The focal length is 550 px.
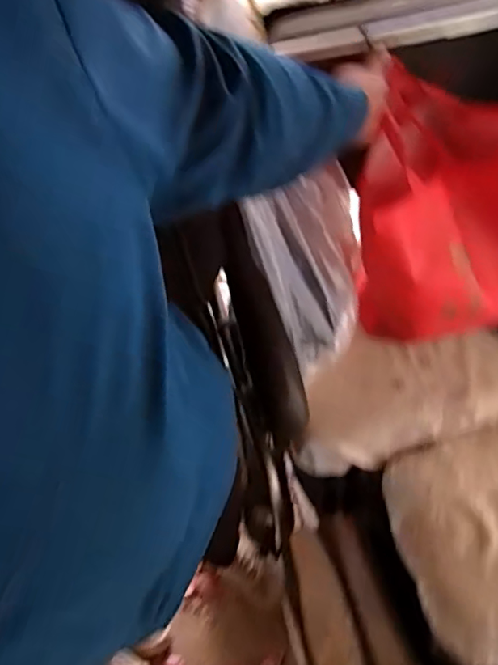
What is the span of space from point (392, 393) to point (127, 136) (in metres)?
0.648

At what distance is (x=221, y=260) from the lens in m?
0.656

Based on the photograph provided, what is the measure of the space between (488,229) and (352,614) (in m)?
0.584

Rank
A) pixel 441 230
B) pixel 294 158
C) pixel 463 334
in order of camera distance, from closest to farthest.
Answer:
pixel 294 158 → pixel 441 230 → pixel 463 334

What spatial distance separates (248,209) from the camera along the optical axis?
526mm

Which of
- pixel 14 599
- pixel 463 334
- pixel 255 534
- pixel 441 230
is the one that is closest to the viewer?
pixel 14 599

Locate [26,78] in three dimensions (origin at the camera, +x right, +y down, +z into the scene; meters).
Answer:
(-0.072, -0.083, 0.177)

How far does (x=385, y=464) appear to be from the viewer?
825 millimetres

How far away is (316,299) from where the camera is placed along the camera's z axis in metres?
0.655

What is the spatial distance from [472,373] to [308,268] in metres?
0.330

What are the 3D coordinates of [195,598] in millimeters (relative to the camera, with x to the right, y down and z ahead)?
(-123, 624, 1308)

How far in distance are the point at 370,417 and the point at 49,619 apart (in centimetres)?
61.5

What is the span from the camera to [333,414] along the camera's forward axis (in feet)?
2.623

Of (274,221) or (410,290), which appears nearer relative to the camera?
(274,221)

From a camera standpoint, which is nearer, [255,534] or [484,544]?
[484,544]

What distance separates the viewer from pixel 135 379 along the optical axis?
22.5 cm

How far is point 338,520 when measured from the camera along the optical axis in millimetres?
874

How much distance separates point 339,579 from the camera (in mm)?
845

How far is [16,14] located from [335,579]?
2.804 ft

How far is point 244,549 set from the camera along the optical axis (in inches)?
50.42

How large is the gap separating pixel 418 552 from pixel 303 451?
0.683 ft

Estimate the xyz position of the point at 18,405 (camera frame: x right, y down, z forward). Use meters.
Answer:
(-0.079, 0.025, 0.192)

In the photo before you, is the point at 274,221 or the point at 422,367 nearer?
the point at 274,221
